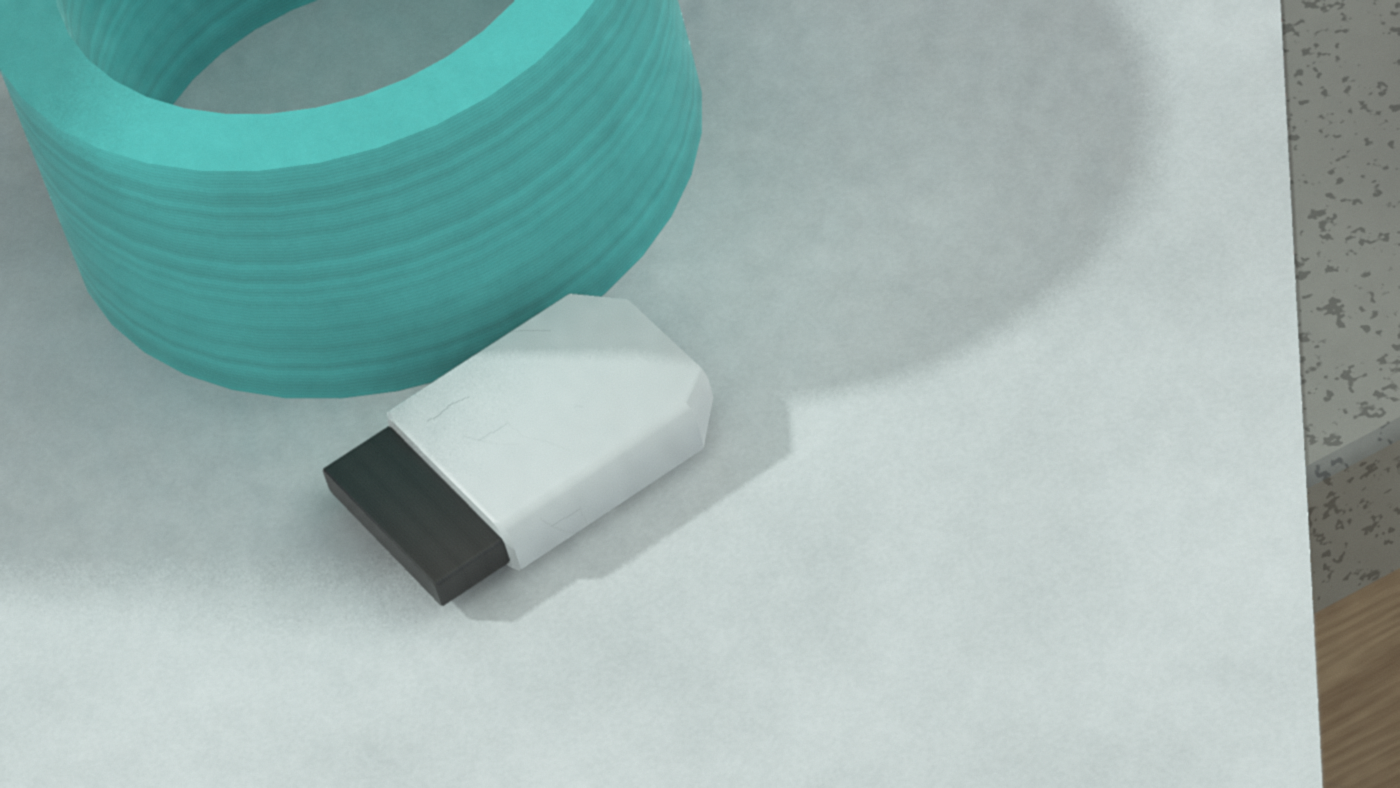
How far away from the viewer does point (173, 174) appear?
79.8 cm

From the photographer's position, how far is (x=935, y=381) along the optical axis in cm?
80.8

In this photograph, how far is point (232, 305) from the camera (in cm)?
81.7

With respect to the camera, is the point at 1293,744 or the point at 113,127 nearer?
the point at 1293,744

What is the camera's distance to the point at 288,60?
878 mm

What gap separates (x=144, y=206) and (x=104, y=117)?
0.045ft

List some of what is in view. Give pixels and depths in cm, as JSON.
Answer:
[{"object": "plug", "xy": [526, 443], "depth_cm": 80.2}]

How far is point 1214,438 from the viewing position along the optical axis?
791mm

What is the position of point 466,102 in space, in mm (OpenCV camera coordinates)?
(-33, -41, 795)

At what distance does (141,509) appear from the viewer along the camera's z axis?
2.694 ft

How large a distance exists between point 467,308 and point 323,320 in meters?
0.021

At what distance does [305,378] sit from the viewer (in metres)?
0.826

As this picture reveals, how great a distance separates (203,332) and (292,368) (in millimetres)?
14

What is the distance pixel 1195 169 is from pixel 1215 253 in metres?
0.017

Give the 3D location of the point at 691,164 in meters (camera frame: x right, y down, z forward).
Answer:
(-0.001, -0.034, 0.845)

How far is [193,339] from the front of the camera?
82.8 cm

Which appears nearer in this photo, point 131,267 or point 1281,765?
point 1281,765
